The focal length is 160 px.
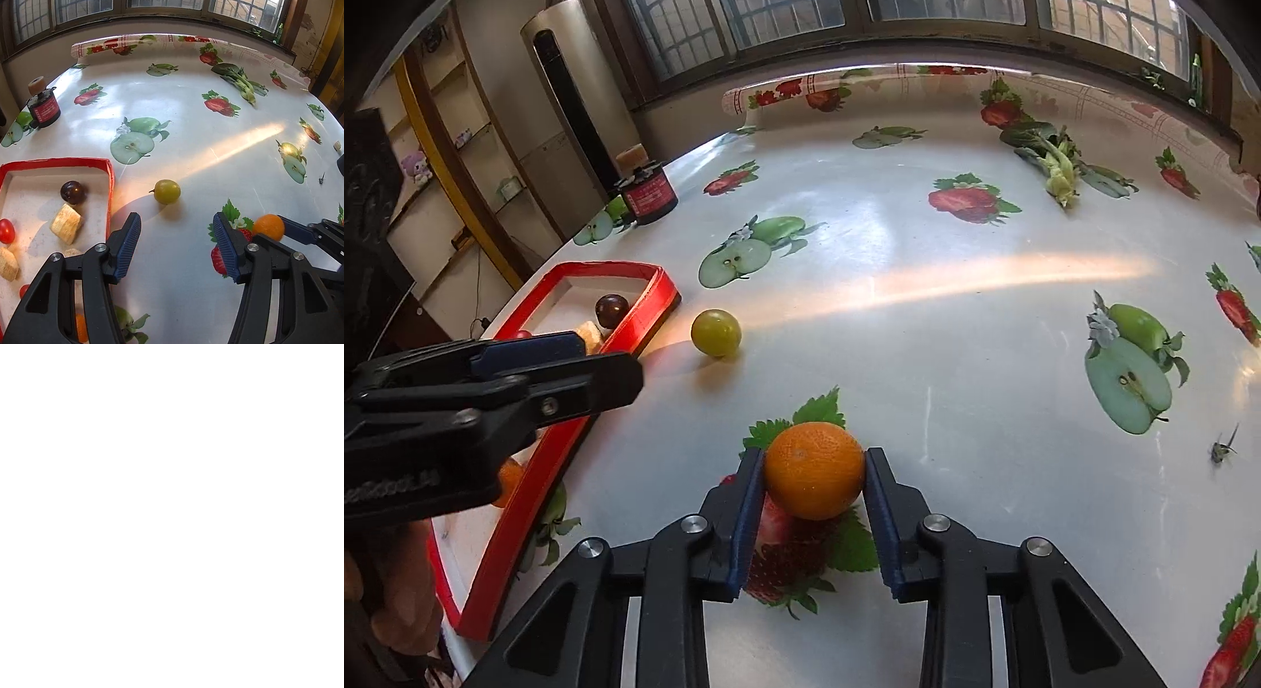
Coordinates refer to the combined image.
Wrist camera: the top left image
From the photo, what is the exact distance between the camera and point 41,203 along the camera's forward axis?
15.6 centimetres

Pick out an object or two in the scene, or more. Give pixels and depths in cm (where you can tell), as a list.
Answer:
- dark plum (73,192): 15.0 cm
- red tray (109,190)

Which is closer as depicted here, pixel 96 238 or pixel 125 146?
pixel 96 238

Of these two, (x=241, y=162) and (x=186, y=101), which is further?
(x=186, y=101)

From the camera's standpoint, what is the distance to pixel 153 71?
1.164 feet

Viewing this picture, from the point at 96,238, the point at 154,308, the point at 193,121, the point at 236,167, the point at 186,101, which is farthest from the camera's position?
the point at 186,101

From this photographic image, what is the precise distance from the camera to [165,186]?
163mm

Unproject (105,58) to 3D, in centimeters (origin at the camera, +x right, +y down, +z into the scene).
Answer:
(-20.5, -34.6, 37.9)

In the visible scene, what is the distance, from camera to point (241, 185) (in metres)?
0.196

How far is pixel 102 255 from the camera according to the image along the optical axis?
0.230 ft

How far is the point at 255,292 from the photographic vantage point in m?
0.044

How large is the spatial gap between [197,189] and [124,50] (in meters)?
0.466

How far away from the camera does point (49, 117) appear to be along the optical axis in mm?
225

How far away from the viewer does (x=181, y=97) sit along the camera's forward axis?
29.0 cm

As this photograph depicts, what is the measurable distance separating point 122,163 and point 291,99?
20.92 inches

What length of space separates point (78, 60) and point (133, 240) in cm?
55.9

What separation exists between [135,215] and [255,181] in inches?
6.53

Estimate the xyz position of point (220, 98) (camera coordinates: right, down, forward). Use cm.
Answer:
(10.1, -15.3, 30.5)
